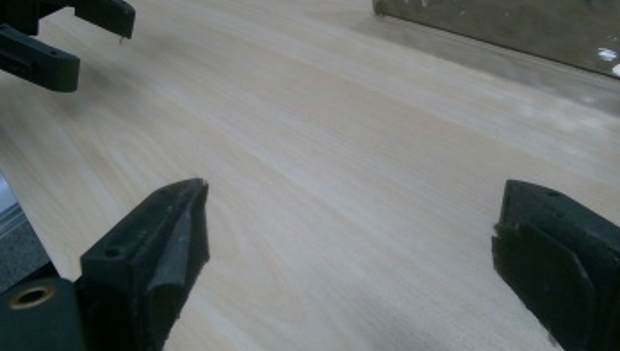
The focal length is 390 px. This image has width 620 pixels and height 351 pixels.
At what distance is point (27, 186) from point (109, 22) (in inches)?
5.08

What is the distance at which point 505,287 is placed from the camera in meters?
0.145

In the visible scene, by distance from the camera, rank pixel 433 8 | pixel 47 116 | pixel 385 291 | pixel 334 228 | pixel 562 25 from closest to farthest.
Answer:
pixel 385 291
pixel 334 228
pixel 562 25
pixel 433 8
pixel 47 116

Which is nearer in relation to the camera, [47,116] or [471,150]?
[471,150]

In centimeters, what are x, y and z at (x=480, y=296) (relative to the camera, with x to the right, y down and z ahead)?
(6.4, 4.5, 14.4)

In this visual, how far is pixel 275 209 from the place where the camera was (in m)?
0.190

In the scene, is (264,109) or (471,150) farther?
(264,109)

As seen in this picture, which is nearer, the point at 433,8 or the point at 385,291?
the point at 385,291

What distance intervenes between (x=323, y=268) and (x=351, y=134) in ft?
0.267

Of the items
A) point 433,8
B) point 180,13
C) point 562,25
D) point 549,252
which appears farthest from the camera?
point 180,13

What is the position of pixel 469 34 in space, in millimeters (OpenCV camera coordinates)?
(102, -90, 245)

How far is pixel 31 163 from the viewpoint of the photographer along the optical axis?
25.4 cm

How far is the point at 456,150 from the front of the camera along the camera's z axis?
193 millimetres

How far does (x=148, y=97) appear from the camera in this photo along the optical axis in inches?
11.01

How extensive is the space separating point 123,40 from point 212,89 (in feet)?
0.476

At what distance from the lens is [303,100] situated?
24.3 centimetres

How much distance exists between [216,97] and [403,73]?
0.409ft

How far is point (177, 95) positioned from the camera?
10.82 inches

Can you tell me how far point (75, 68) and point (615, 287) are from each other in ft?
0.837

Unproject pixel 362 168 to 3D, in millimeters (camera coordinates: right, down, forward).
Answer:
(27, -4, 197)

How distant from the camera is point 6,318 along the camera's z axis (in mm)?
57

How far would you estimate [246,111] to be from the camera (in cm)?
24.7

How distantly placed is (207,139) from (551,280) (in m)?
0.198
